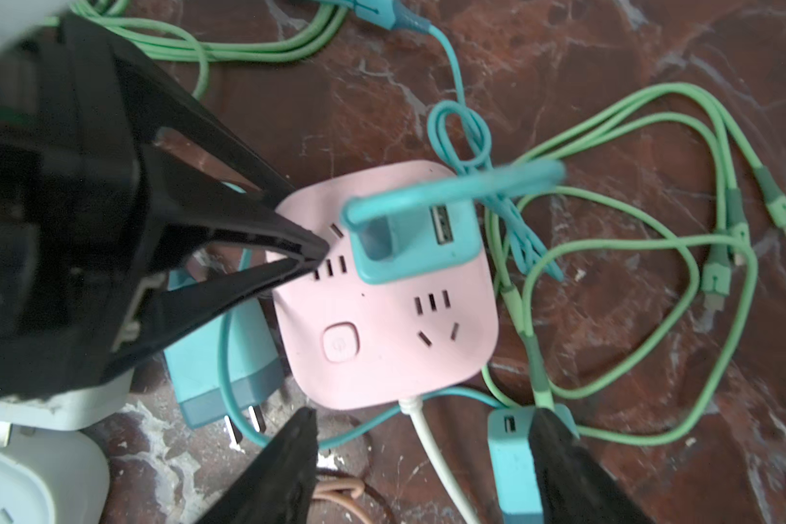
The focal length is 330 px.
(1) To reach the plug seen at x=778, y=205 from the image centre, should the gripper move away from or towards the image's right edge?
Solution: towards
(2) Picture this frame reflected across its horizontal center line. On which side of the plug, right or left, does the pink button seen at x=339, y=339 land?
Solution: left
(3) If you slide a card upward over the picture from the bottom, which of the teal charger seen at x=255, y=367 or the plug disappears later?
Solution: the plug
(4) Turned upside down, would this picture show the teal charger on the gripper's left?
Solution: no
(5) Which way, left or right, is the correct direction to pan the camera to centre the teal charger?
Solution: left
